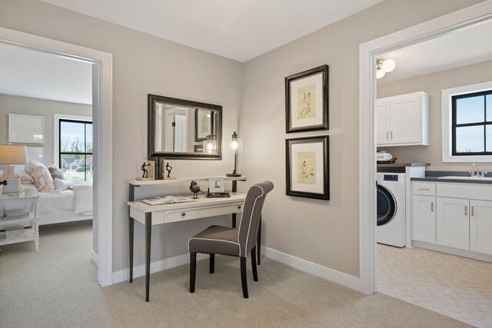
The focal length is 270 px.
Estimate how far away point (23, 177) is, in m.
4.41
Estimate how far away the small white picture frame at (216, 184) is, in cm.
296.7
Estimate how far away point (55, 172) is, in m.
5.07
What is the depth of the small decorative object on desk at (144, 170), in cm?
271.3
